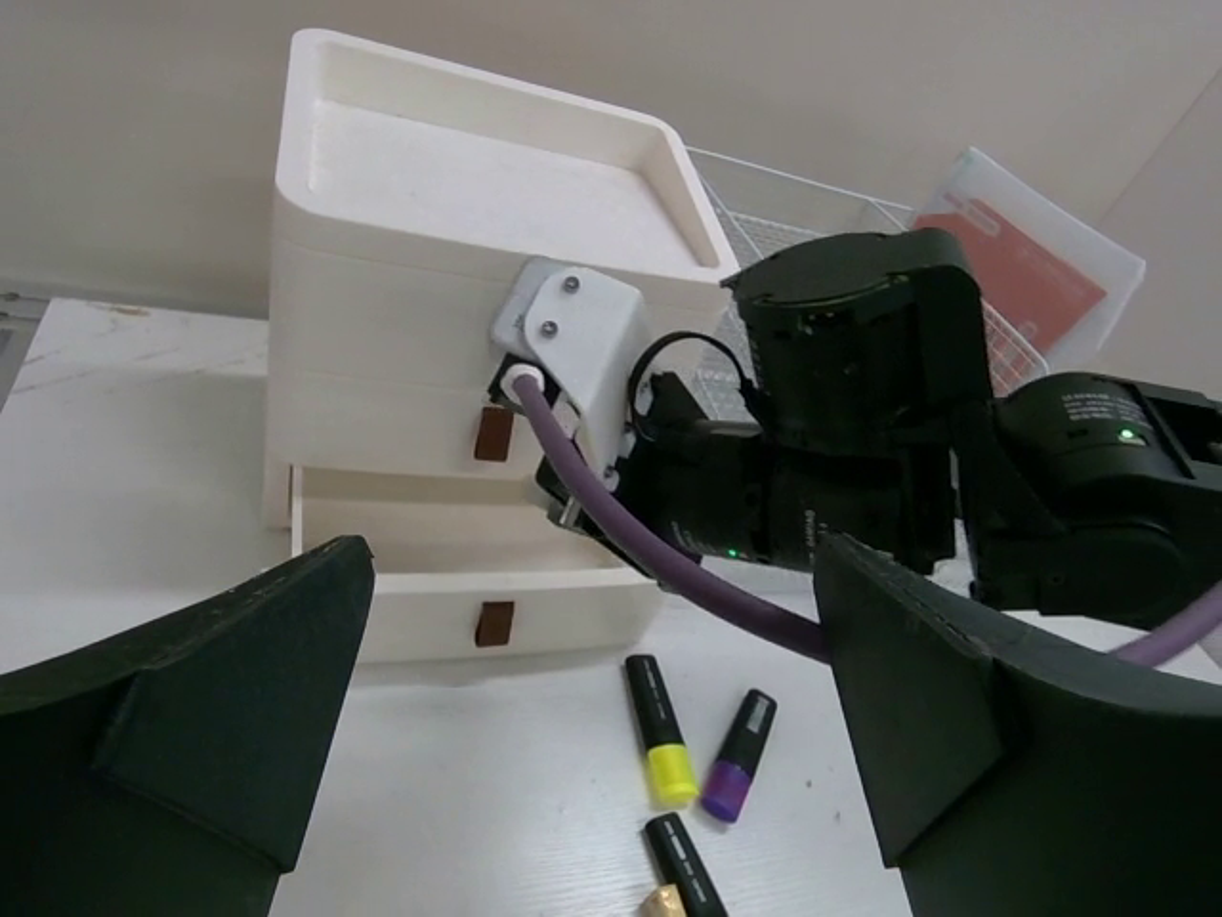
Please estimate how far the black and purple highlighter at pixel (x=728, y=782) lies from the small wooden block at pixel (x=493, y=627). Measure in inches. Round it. Straight-line distance, the black and purple highlighter at pixel (x=728, y=782) to the small wooden block at pixel (x=493, y=627): 7 inches.
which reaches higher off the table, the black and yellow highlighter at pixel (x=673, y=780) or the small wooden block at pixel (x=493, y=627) The one that's taller is the small wooden block.
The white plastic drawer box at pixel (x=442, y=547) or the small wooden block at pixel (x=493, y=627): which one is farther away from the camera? For the white plastic drawer box at pixel (x=442, y=547) versus the small wooden block at pixel (x=493, y=627), the deeper object is the white plastic drawer box.
